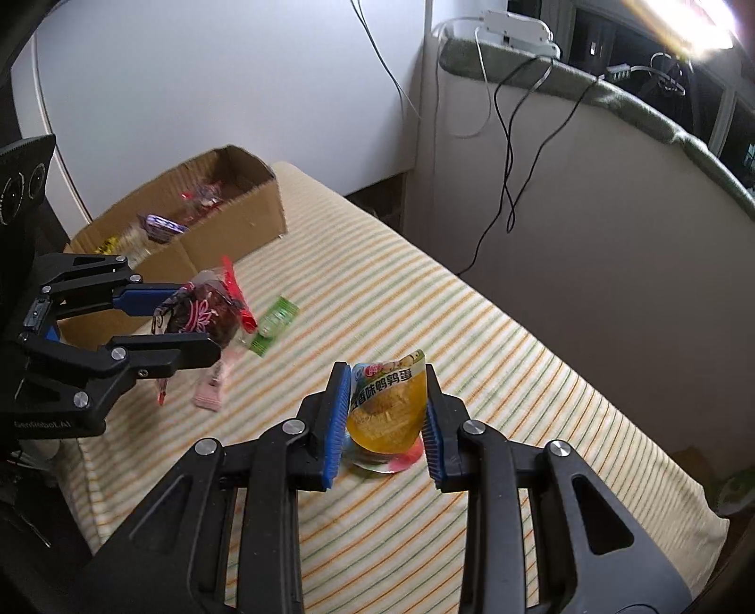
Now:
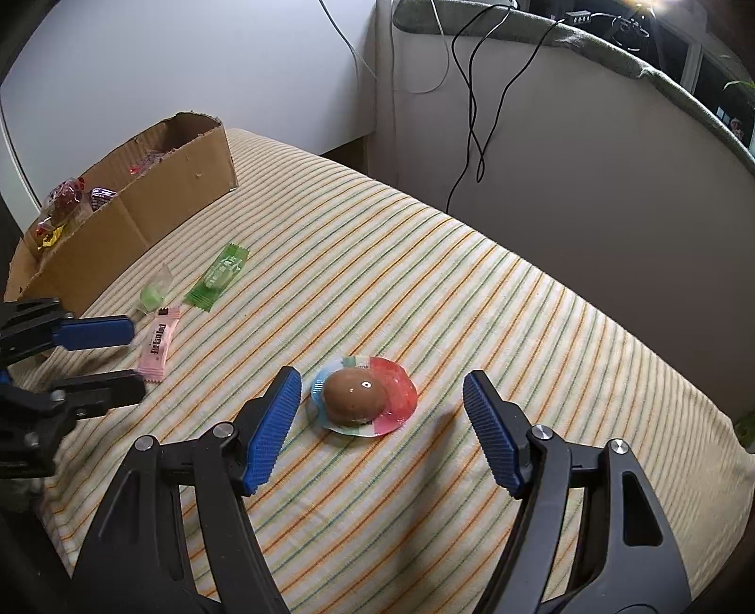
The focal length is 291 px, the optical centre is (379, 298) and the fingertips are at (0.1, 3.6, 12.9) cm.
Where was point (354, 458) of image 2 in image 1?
[370, 487]
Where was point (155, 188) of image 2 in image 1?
[212, 233]
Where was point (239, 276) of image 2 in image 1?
[289, 329]
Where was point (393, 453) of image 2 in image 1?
[400, 486]
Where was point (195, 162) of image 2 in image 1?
[250, 213]
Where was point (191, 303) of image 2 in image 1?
[246, 347]
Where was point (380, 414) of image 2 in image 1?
[394, 457]
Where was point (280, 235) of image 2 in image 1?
[326, 295]
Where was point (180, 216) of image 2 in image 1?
[231, 256]
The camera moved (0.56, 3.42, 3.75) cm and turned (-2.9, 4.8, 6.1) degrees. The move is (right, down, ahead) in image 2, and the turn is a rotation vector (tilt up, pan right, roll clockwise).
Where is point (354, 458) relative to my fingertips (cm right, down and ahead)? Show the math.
In image 1: (370, 487)
Lens distortion: too large to triangulate
Estimated depth ≈ 11.2 cm
Right of the camera ≈ -1.1 cm
Down from the camera ≈ 6.9 cm
Offset = (right, down, depth) - fingertips = (-1.1, 6.9, 11.2) - (0.1, 3.6, 12.9) = (-1.2, 3.3, -1.7) cm
Between the fingers? no
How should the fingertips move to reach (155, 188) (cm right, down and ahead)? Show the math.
In image 1: (212, 233)
Lens distortion: too large to triangulate
Estimated depth ≈ 15.7 cm
Right of the camera ≈ -16.6 cm
Down from the camera ≈ -8.2 cm
Offset = (right, down, depth) - fingertips = (-16.6, -8.2, 15.7) - (0.1, 3.6, 12.9) = (-16.7, -11.8, 2.8) cm
Between the fingers? no
